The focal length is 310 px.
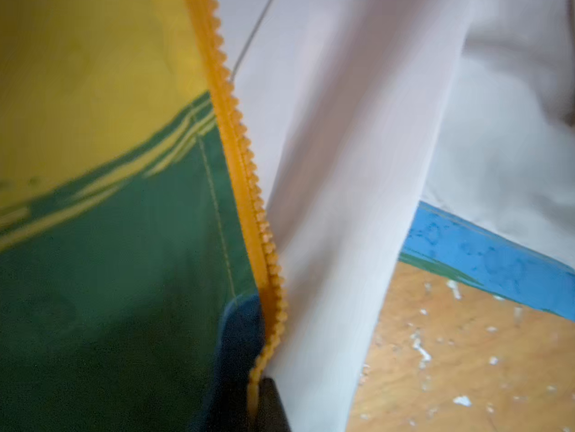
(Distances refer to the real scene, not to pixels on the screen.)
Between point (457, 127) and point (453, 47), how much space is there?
0.087ft

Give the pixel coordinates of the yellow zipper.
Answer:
[243,170]

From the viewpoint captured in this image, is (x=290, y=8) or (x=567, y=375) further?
(x=567, y=375)

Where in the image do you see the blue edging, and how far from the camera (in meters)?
[509,265], 0.151 meters

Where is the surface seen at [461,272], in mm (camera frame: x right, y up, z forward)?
(73, -23, 142)

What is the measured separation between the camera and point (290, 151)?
9.4cm

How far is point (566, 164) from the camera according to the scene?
0.459ft

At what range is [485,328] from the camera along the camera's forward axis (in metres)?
0.153

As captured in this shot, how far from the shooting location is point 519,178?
0.137 meters

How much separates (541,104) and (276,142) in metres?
0.108

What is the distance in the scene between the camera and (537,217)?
14.7 cm

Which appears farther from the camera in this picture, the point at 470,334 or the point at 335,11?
the point at 470,334

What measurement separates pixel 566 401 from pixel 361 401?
126 mm

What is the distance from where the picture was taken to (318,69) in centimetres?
9.2

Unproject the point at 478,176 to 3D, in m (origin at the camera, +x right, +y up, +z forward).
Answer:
(0.074, 0.015, 0.133)

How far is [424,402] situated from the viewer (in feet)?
0.477

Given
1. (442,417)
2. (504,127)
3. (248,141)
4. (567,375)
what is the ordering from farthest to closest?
(567,375) > (442,417) > (504,127) > (248,141)

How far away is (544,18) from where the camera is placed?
12.5cm
